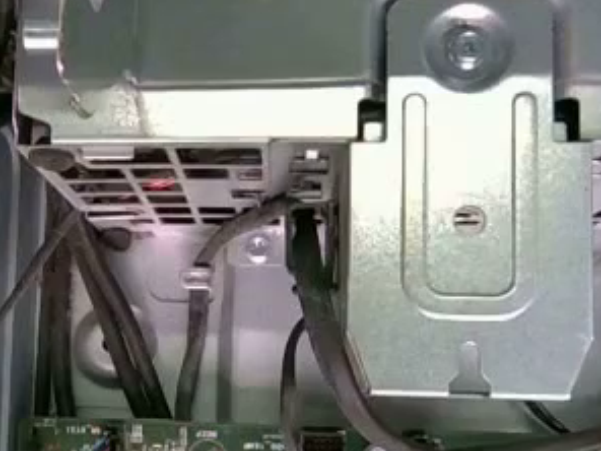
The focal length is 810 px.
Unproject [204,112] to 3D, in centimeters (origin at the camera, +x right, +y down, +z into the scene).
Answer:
(-2.1, -2.3, 17.2)

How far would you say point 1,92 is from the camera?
18.3cm

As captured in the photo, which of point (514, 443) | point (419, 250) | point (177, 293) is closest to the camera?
point (419, 250)

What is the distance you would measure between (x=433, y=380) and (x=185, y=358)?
109 millimetres

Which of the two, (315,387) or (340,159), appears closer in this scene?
(340,159)

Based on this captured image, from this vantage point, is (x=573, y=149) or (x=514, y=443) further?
(x=514, y=443)

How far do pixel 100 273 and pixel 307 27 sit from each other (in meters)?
0.11

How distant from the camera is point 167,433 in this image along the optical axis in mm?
236

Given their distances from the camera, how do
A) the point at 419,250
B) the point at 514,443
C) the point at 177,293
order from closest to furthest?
the point at 419,250 < the point at 514,443 < the point at 177,293

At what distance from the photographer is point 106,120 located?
170 mm

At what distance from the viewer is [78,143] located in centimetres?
17.0

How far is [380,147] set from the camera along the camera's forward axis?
17.1 cm

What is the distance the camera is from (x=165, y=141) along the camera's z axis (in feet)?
0.56

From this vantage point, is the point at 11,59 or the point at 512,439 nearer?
the point at 11,59

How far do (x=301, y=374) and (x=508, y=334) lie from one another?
100mm

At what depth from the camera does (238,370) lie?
253mm

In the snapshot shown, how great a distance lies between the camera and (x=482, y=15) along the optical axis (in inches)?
6.94

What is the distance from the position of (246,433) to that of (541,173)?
0.382 feet

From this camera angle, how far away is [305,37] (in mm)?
174

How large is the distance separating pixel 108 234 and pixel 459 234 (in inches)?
5.02

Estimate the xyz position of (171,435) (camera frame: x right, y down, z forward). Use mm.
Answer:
(-39, 63, 236)

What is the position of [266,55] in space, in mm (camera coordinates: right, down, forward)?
(-7, -35, 173)
